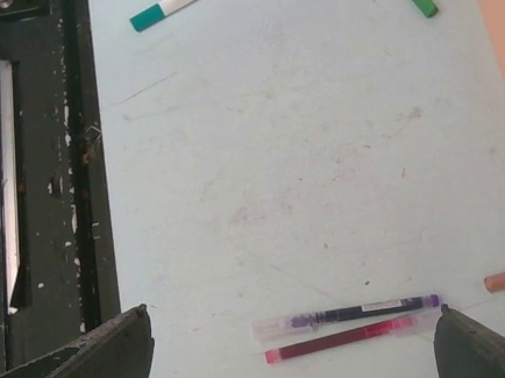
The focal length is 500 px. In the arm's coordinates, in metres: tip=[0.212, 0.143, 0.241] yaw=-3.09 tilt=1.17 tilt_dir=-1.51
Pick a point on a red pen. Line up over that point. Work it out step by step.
Red pen: pixel (407, 323)
Where the gripper would land: (301, 372)
Error right in the picture ≈ 0.079 m
Error up in the picture ≈ 0.035 m
Picture right, in the arm's axes = (cos(yaw), sin(yaw)) = (cos(-3.09), sin(-3.09)) = (-0.999, -0.052)
Picture up, in the arm's axes = (-sin(yaw), cos(yaw)) = (0.052, -0.999)
Move = error right * picture right + error up * picture up = 0.079 * (-0.999, -0.052) + 0.035 * (0.052, -0.999) = (-0.077, -0.039) m
New position = tip + move = (0.212, 0.143) + (-0.077, -0.039) = (0.135, 0.104) m
Length of the move = sqrt((-0.077)^2 + (-0.039)^2) = 0.086 m
Lined up before moving (within 0.02 m)? 0.086 >= 0.02, so no
